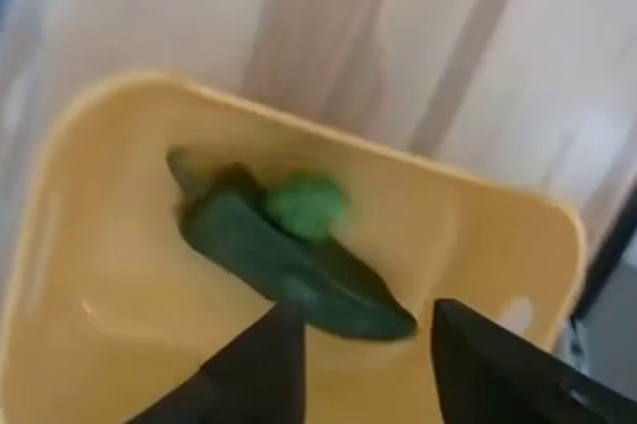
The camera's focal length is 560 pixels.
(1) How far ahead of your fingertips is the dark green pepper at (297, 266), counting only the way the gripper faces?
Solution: about 0.125 metres
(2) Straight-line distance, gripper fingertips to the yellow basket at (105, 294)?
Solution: about 0.181 metres
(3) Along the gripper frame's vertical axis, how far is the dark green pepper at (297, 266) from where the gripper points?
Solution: down 0.042 metres
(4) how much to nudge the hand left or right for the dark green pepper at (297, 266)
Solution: left 0.019 metres
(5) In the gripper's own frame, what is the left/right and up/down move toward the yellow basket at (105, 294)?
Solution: left 0.107 metres; down 0.059 metres
